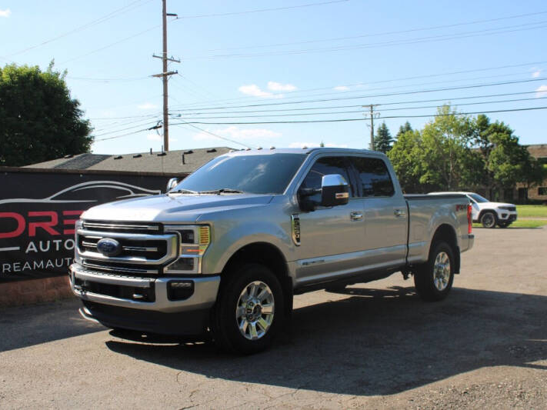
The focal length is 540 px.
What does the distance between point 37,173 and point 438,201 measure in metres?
6.33

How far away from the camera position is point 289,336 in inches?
242

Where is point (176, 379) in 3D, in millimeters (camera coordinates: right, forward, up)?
(-839, 4635, -1512)

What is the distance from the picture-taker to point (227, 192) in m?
6.03

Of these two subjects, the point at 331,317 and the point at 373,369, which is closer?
the point at 373,369

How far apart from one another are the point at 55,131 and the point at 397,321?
39.9 meters

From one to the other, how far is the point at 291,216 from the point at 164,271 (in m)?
1.57

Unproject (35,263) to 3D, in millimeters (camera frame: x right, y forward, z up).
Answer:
(-3705, 8304, -908)

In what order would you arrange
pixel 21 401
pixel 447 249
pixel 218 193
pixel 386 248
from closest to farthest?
pixel 21 401, pixel 218 193, pixel 386 248, pixel 447 249

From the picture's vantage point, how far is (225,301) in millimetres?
5044

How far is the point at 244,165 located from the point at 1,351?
3.40 metres

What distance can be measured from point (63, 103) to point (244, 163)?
40.3 metres

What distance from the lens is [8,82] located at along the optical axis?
4059cm

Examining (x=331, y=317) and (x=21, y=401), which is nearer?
(x=21, y=401)

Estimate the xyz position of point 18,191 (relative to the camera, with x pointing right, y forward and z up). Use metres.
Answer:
(-3.93, 8.24, 0.20)

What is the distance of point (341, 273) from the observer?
254 inches

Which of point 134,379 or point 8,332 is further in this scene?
point 8,332

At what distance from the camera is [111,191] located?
9.71 meters

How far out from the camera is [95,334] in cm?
636

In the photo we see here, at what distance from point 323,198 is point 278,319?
54.1 inches

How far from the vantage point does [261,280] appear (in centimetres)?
541

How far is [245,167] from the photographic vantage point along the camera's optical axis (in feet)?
21.7

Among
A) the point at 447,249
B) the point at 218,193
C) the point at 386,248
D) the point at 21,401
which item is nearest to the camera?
the point at 21,401
